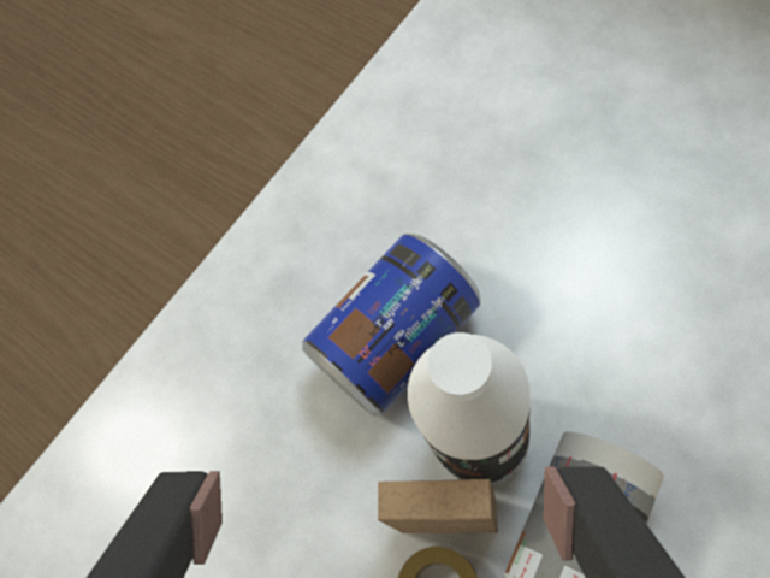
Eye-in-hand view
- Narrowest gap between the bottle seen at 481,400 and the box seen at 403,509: 0.8 centimetres
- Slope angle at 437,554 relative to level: 0°
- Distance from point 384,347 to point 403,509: 10.7 centimetres
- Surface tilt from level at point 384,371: 49°
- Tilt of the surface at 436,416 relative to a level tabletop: 61°
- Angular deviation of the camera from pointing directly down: 25°
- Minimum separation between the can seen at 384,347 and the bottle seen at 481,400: 2.1 centimetres
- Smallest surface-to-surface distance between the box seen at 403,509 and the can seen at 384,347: 5.3 centimetres
